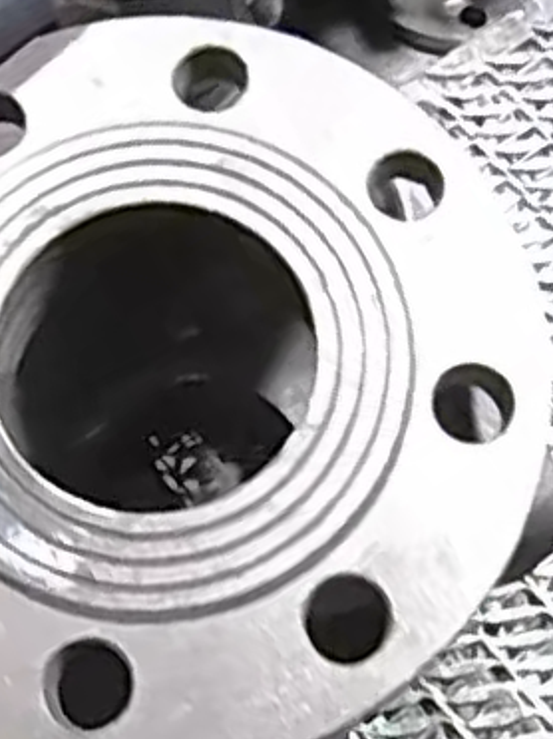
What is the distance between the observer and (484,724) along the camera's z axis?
477 millimetres

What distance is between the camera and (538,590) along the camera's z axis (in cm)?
49.1

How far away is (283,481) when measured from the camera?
10.96 inches

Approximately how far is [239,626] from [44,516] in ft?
0.173

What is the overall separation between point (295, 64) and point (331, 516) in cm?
12.7

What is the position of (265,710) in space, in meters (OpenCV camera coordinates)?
(-0.002, 0.077, 0.266)

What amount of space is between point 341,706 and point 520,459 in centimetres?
7.2

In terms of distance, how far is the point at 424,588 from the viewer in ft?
0.900

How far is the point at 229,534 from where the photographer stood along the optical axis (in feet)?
0.902

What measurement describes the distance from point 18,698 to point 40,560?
31 millimetres

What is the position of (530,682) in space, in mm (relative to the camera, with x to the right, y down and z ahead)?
(104, 127, 481)

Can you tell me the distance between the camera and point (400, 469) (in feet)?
0.920

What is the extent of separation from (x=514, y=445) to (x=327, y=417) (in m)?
0.046

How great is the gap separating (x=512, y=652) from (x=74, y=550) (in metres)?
0.266

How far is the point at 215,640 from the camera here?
0.887 feet

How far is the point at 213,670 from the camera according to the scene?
10.57 inches

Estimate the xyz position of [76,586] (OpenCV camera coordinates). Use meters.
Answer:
(-0.046, 0.050, 0.272)

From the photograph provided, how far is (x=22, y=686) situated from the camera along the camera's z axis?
0.268m
